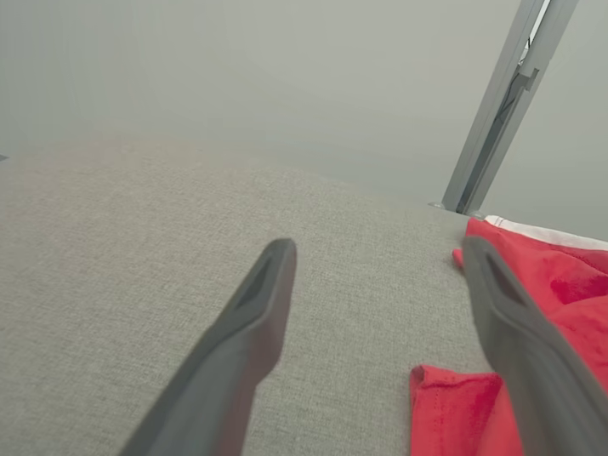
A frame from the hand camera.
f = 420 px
Prompt: Note to self: check how much farther pixel [128, 117] is from the camera than pixel [6, 211].
Response: 47.0 cm behind.

Prompt: Note to self: check how much farther pixel [593, 193] is from the camera than pixel [363, 201].
Response: 23.8 cm behind.

Prompt: Note to self: check how much farther pixel [343, 168] is from the camera than pixel [371, 398].
Response: 51.4 cm behind.

Prompt: If I'm looking through this camera, how far away is pixel [98, 442]?
Response: About 19.7 cm from the camera.

Prompt: Give an estimate of the distance between pixel [593, 193] and pixel [128, 117].
Response: Estimated: 82.4 cm.

